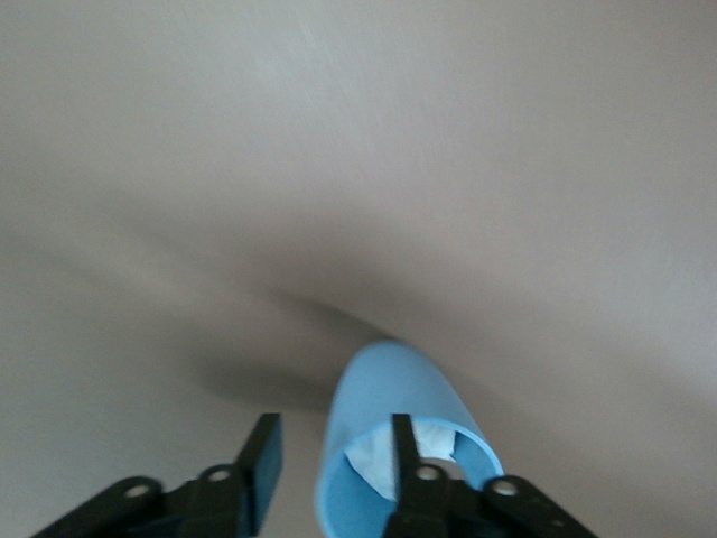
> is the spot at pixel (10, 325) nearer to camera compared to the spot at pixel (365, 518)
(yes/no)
no
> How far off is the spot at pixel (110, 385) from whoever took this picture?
0.274 meters
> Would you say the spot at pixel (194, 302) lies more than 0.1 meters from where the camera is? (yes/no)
yes
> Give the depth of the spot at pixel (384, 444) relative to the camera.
0.226 meters
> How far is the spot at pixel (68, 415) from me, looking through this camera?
0.278 meters
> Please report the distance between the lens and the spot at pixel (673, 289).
0.275 meters
